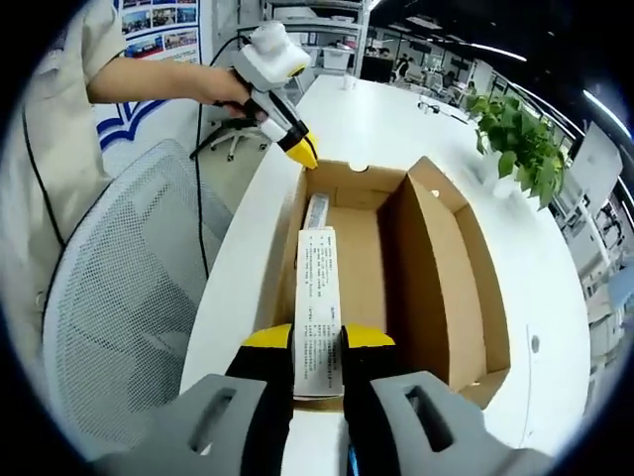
1. Does the white carton located at (319, 297) stretch wider than 1.1 cm? Write 1 for yes and 0 for no.
1
2. the depth at the white carton located at (319, 297)? Use a full sentence.
The range from the camera to the white carton located at (319, 297) is 12.1 cm.
3. Need depth of the shoe box located at (436, 258) from the camera. Use a full sentence.
Relative to the camera, the shoe box located at (436, 258) sits at a depth of 19.5 cm.
